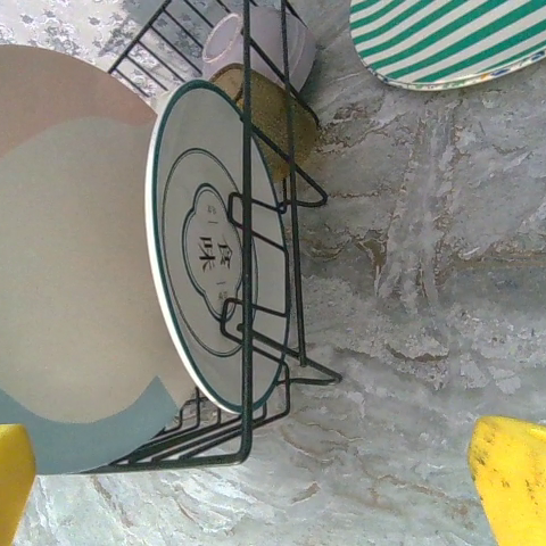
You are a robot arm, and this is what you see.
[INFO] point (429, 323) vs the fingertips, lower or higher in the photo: higher
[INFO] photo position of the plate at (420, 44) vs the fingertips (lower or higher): higher
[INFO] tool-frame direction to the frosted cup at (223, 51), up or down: up
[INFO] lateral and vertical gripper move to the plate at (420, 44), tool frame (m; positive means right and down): 0.128, -0.086
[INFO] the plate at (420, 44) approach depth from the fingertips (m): 0.296
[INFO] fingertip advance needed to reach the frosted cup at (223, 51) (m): 0.368
